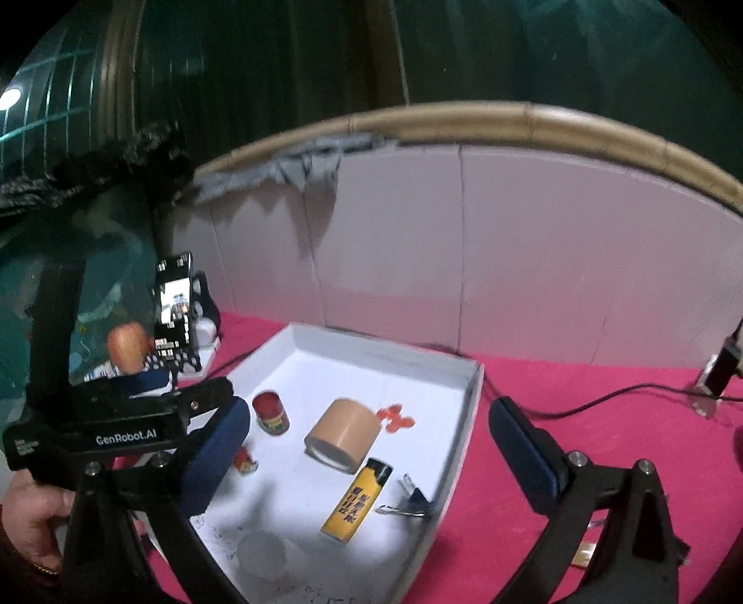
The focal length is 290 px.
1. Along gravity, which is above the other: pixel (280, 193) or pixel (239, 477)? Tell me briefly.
Pixel (280, 193) is higher.
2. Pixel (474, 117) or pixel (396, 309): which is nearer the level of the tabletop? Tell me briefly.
It's pixel (396, 309).
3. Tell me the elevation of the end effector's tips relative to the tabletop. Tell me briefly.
The drop is 13.7 cm.
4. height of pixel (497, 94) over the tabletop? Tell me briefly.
It's 35.0 cm up.
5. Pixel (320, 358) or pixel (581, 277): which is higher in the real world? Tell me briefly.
It's pixel (581, 277).
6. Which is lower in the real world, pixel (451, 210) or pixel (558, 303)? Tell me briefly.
It's pixel (558, 303).
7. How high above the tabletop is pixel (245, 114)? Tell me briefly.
Its height is 37.4 cm.
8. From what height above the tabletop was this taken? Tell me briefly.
It's 23.5 cm up.
